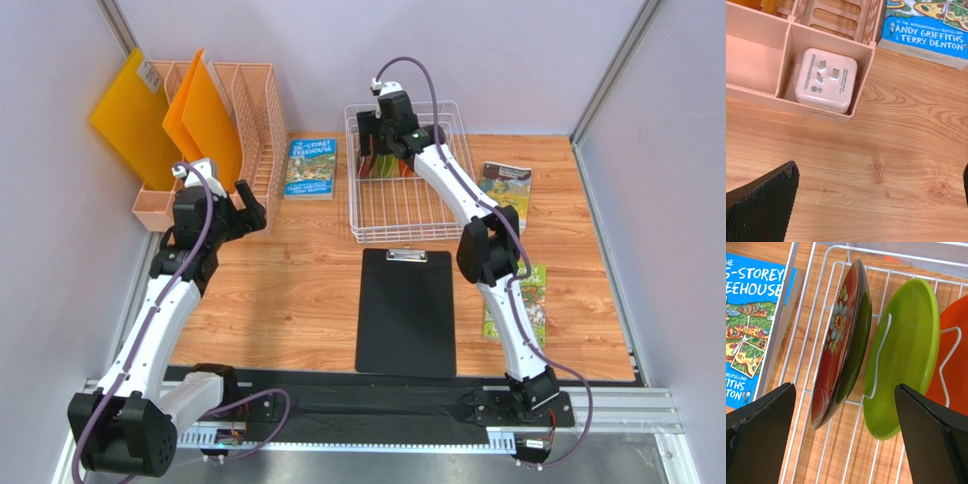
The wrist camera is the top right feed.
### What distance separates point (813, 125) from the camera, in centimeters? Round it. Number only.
35

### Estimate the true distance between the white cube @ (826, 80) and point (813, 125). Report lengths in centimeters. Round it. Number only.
7

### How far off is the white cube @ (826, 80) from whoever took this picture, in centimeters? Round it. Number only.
30

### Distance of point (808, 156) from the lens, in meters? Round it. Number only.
0.34

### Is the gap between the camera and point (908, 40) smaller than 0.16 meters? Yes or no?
no

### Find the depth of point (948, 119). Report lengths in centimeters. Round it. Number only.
38

